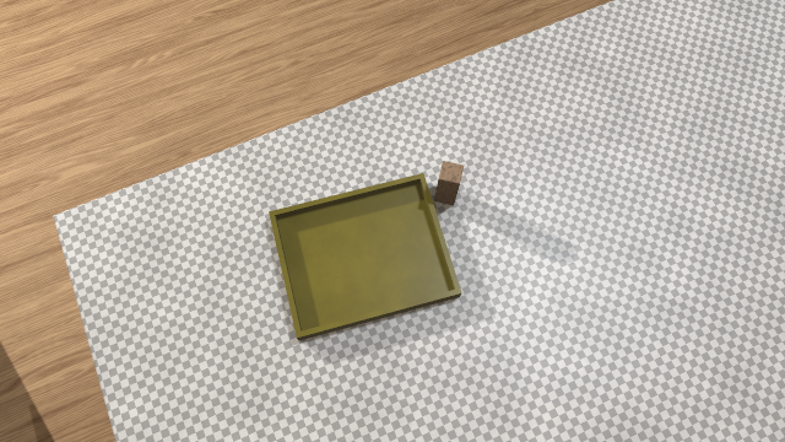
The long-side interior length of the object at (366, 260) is 18 centimetres.
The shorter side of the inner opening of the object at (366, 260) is 14 centimetres.
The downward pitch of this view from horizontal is 70°.
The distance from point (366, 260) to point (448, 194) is 13 centimetres.
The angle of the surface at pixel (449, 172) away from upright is 90°.
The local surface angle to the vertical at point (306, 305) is 90°.
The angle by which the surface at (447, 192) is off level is 90°.
